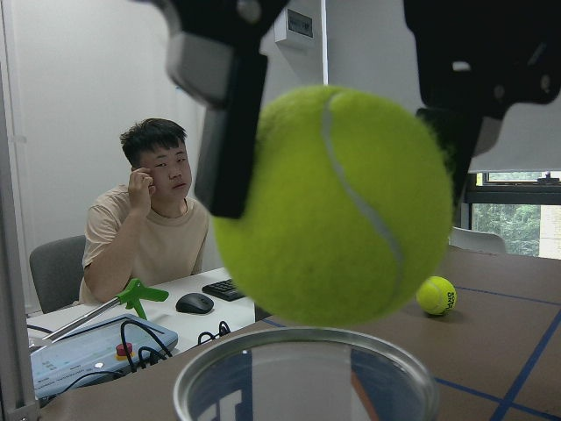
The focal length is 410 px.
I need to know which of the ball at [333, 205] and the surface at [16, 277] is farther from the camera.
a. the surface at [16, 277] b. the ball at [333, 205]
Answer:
a.
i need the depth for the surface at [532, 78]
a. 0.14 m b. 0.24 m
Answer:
a.
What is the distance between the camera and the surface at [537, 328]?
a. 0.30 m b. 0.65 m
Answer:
b.
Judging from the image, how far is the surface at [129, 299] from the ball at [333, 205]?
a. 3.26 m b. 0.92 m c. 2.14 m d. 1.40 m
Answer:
b.
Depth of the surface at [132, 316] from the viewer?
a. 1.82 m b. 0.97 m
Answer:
b.
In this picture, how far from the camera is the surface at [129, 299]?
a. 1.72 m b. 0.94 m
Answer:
b.
